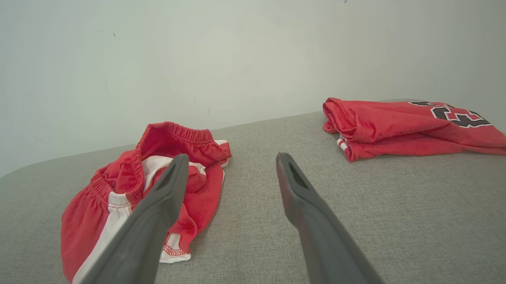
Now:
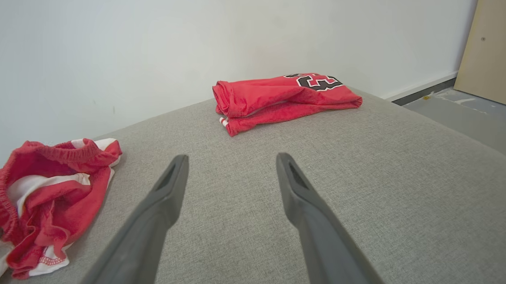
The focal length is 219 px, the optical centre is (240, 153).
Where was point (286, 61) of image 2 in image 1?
[395, 83]
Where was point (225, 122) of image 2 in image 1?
[344, 145]
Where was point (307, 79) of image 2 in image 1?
[444, 111]
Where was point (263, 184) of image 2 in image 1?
[402, 228]
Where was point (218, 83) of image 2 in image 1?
[330, 99]
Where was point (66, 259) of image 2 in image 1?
[188, 253]
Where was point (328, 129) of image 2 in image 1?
[477, 177]
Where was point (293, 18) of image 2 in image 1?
[413, 38]
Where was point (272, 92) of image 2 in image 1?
[407, 122]
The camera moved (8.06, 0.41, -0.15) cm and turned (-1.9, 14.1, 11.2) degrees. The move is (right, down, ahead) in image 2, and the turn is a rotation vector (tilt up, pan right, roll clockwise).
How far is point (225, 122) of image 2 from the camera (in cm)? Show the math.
Match in image 1: (344, 145)
Lens distortion: small
Without the rotation = (344, 145) rotated by (1.9, -14.1, -11.2) degrees = (280, 125)
Shift in x = 280 - 225 = 55 px
Pixels from centre = 280 - 240 = 40 px
Depth = (focal length * move right - pixels from centre * move ahead) / shift = (219 * 8.06 - 40 * (-0.15)) / 55 = (1765.14 - (-6)) / 55 = 1771.14 / 55 = 32.2 cm
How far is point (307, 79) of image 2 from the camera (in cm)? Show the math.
Match in image 1: (444, 111)
Lens distortion: too large to triangulate
Estimated depth: about 35.9 cm
